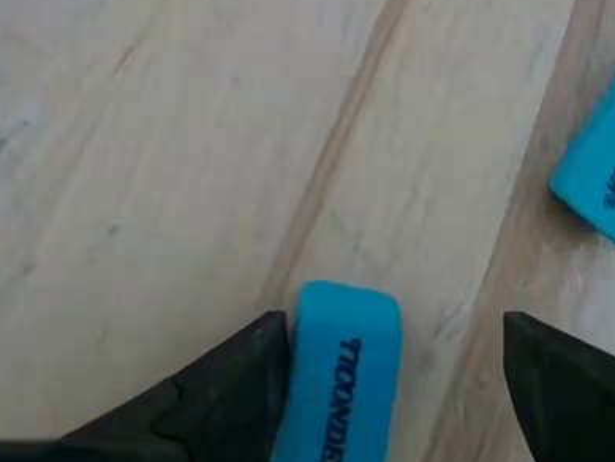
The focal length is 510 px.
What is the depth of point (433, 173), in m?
0.120
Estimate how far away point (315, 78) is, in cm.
11.5
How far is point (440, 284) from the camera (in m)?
0.119
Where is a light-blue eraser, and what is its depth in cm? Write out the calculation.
Pixel: (337, 402)
Endpoints: (288, 400), (391, 418)
Span in the image = sqrt((391 - 288)**2 + (418 - 400)**2) = 105 px
Real span ~ 2.1 cm
Distance from the camera = focal length * real span / span in the image = 510 * 2.1 / 105 = 10.2 cm
